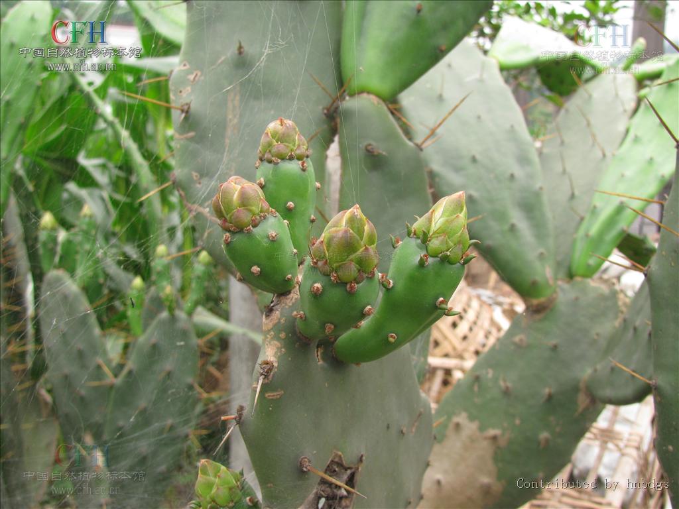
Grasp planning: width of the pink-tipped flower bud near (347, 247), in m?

0.021 metres

